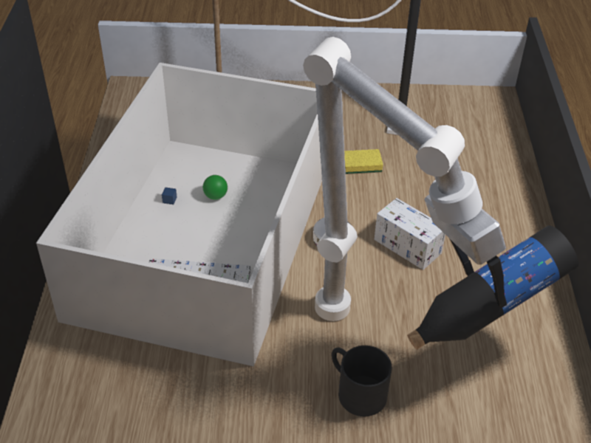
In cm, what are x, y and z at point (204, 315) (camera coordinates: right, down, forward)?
(-16.4, 17.0, 153.7)

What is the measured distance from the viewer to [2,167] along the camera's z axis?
2008 mm

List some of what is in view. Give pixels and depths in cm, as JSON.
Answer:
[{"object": "ball", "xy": [215, 187], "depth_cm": 189.2}, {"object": "mug", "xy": [363, 372], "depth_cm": 158.1}]

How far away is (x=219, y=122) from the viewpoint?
2.003m

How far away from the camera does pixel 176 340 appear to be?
1.612 metres

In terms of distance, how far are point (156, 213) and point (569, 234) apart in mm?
891

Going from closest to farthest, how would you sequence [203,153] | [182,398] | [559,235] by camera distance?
1. [559,235]
2. [182,398]
3. [203,153]

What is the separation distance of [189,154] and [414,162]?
54.0cm

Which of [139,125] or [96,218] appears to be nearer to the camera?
[96,218]

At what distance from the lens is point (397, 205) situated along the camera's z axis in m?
1.816

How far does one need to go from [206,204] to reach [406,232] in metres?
0.461

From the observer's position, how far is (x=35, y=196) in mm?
2267

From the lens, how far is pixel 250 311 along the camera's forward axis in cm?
149.4

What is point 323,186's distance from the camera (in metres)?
1.480

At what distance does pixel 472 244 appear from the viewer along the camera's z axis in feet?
4.228

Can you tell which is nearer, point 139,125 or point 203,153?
point 139,125

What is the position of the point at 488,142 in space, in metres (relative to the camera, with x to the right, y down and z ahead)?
(0.476, -0.194, 2.103)

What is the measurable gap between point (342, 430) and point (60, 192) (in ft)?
4.380
